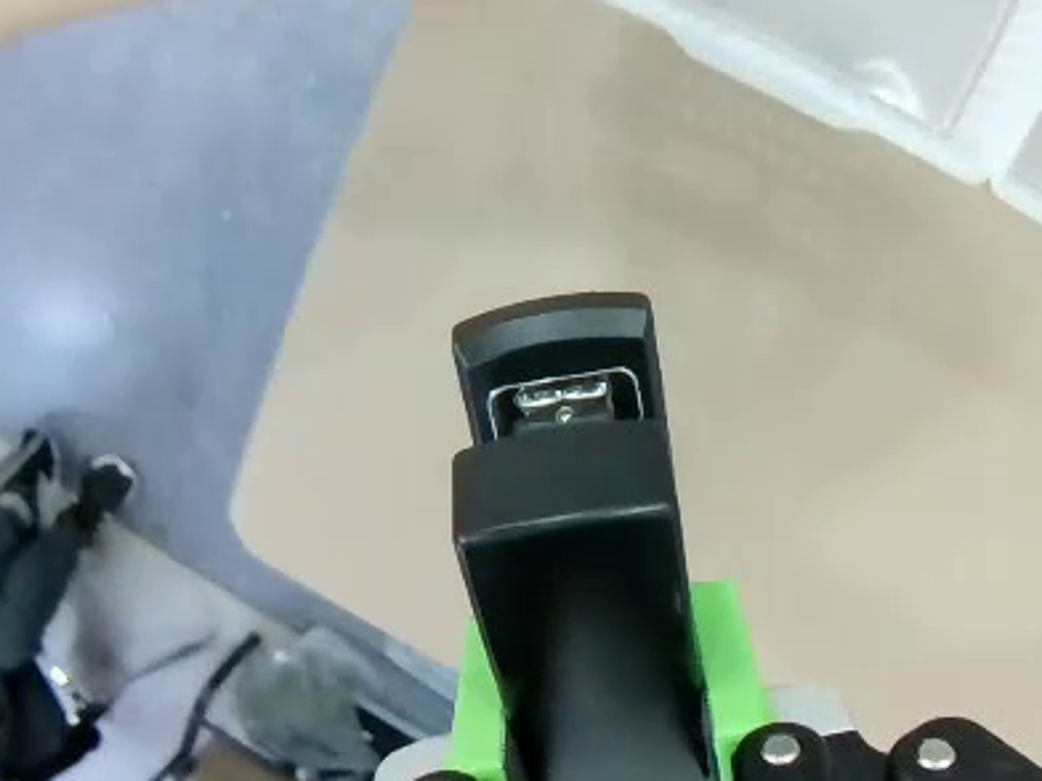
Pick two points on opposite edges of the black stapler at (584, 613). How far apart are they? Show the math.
True size ≈ 2.6 cm
Edges: (477, 630), (690, 598)
Size in the image = √((690 − 477)² + (630 − 598)²) = 215 px
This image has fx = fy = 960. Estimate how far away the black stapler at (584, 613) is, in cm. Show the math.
Distance = focal length × true size ÷ size in the image = 960 × 2.6 ÷ 215 = 11.6 cm
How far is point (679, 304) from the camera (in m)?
0.496
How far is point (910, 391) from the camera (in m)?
0.496
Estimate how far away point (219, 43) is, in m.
1.221
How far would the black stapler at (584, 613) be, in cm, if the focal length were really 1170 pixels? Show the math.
Distance = focal length × true size ÷ size in the image = 1170 × 2.6 ÷ 215 = 14.1 cm
